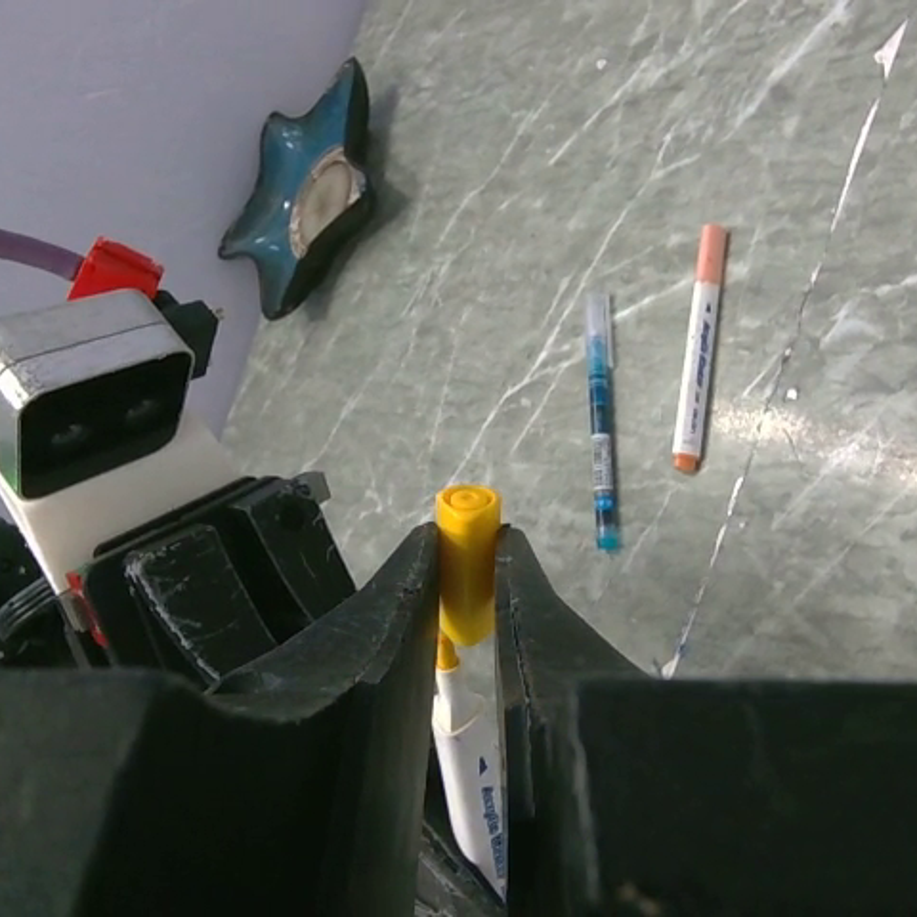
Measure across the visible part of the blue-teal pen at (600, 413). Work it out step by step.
True size ≈ 14.2 cm
Edge pixels: (596, 293), (606, 550)
Apparent size = √((606 − 596)² + (550 − 293)²) = 257 px
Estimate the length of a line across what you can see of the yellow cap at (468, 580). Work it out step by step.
True size ≈ 3.2 cm
Edge pixels: (468, 486), (468, 644)
Apparent size = 644 − 486 = 158 px
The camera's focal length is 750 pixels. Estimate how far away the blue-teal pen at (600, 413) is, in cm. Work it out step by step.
Depth = focal length × true size ÷ apparent size = 750 × 14.2 ÷ 257 = 41.4 cm
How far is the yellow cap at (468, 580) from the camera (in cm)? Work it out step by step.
Depth = focal length × true size ÷ apparent size = 750 × 3.2 ÷ 158 = 15.2 cm
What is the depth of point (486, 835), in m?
0.167
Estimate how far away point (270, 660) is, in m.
0.084
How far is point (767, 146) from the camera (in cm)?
36.8
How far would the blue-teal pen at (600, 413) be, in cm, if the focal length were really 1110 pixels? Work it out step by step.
Depth = focal length × true size ÷ apparent size = 1110 × 14.2 ÷ 257 = 61.3 cm
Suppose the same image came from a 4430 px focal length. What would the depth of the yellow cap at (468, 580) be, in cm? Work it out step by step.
Depth = focal length × true size ÷ apparent size = 4430 × 3.2 ÷ 158 = 89.7 cm
